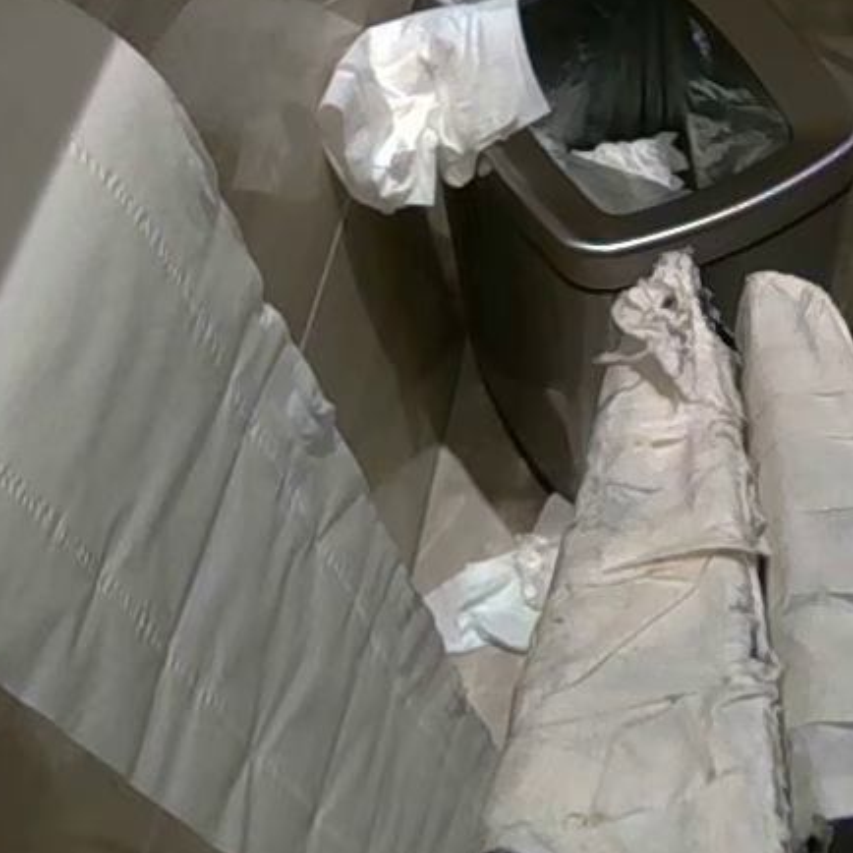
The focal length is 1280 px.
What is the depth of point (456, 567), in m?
0.863
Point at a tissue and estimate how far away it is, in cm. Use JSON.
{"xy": [435, 91], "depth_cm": 66.4}
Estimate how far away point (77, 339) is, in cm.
22.1
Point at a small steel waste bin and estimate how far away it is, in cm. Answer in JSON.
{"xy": [688, 81], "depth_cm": 76.8}
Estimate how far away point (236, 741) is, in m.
0.306
